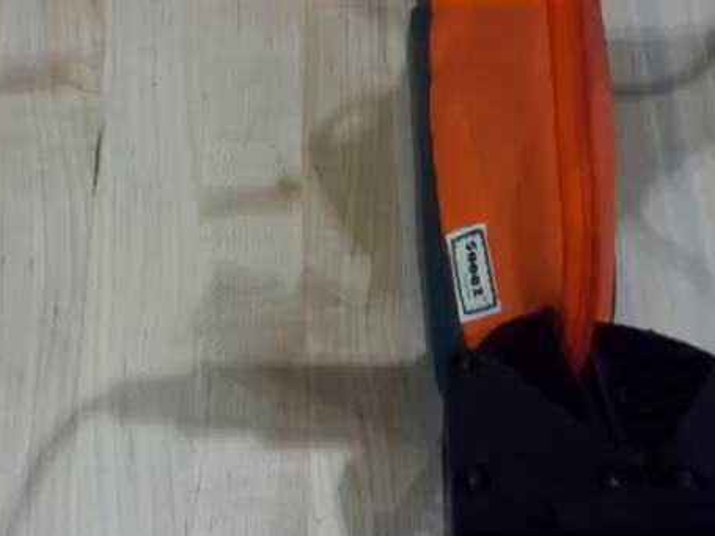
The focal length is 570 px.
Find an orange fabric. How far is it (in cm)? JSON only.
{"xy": [520, 71], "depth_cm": 19.6}
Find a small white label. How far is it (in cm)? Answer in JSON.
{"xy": [478, 301], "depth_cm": 22.1}
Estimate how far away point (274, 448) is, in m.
0.24
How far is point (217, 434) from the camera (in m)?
0.24
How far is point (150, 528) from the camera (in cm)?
22.9
